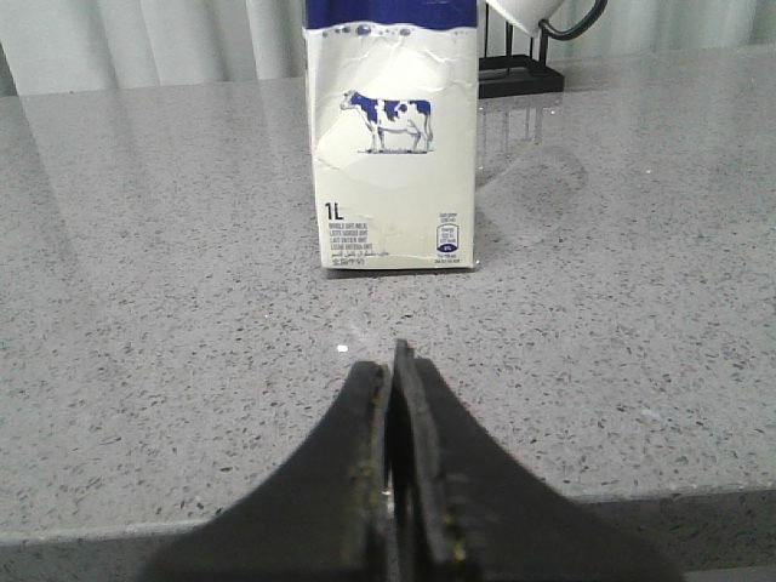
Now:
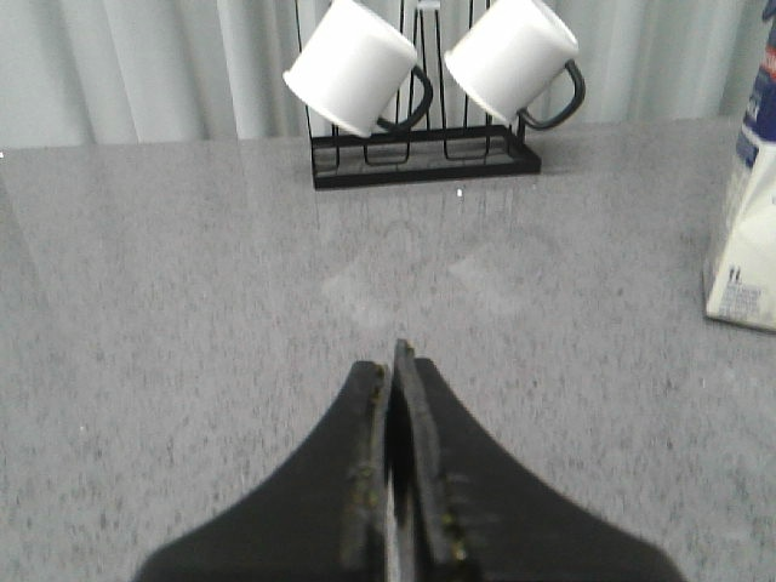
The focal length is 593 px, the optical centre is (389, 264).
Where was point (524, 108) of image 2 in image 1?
[546, 19]
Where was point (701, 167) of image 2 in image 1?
[731, 81]
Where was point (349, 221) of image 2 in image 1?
hidden
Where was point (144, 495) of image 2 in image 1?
[165, 331]
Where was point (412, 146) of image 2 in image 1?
hidden
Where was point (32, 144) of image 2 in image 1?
[57, 91]
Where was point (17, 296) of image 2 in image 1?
[41, 195]
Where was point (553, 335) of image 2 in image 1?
[578, 207]
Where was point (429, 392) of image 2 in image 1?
on the gripper
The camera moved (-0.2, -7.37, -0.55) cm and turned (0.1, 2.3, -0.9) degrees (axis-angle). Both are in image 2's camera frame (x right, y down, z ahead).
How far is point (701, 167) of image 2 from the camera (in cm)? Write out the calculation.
In image 1: (731, 81)
Lens distortion: small
Corrected for the turn = (731, 81) rotated by (-0.1, -2.3, 0.9) degrees = (703, 91)
Shift in y = 91 - 167 = -76 px
Pixels from centre = 91 - 264 = -173 px
Depth = (focal length * move down - pixels from centre * move ahead) / shift = (593 * (-7.37) - (-173) * (-0.55)) / (-76) = (-4370.41 - 95.15) / (-76) = -4465.56 / (-76) = 58.8 cm
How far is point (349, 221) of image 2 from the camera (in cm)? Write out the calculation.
In image 1: hidden, so can't triangulate
Depth by eye ~ 51.1 cm
